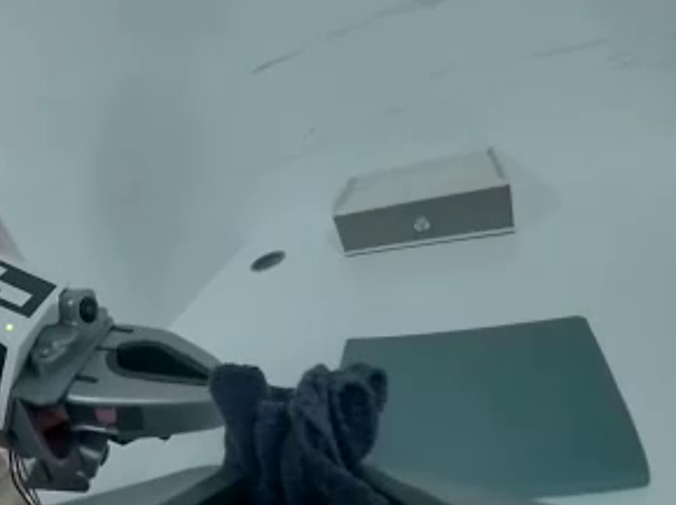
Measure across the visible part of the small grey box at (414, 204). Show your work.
Real span ≈ 22.5 cm
Endpoints: (334, 218), (507, 189)
Span in pixels = sqrt((507 - 334)^2 + (218 - 189)^2) = 175 px
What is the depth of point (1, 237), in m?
1.072
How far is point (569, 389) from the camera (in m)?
0.198
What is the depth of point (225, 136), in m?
0.601
